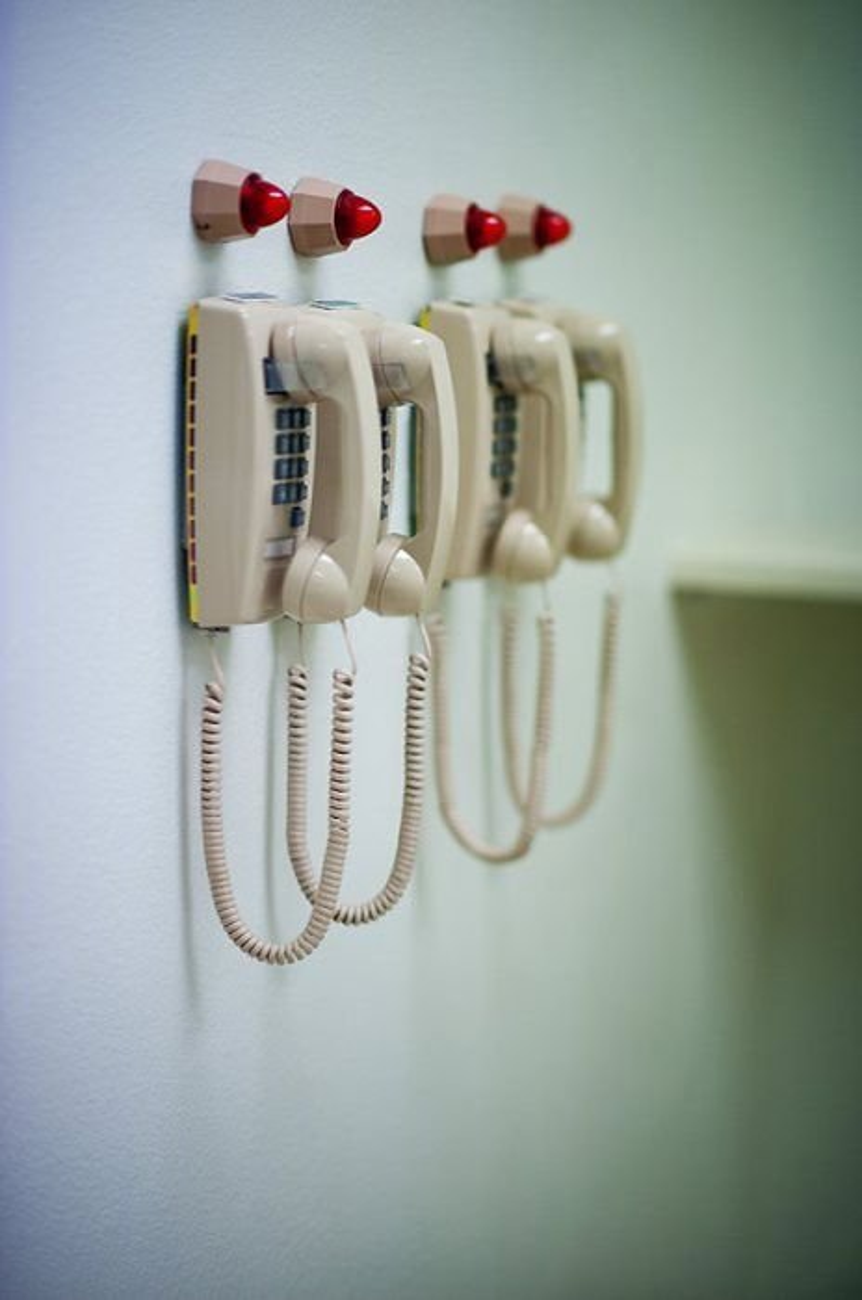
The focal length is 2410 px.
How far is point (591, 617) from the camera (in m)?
2.10
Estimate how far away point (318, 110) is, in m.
1.68
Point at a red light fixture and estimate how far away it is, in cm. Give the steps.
Location: (233, 201)
Edges: (192, 197), (288, 207)
Span in the image = sqrt((288 - 192)^2 + (207 - 197)^2) = 97 px
True span ≈ 6.3 cm
Depth = focal length * true span / span in the image = 2410 * 6.3 / 97 = 156.5 cm
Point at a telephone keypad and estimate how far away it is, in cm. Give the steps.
Location: (292, 461)
Edges: (292, 407), (292, 528)
Span in the image = 528 - 407 = 121 px
True span ≈ 7.9 cm
Depth = focal length * true span / span in the image = 2410 * 7.9 / 121 = 157.3 cm
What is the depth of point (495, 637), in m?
1.98
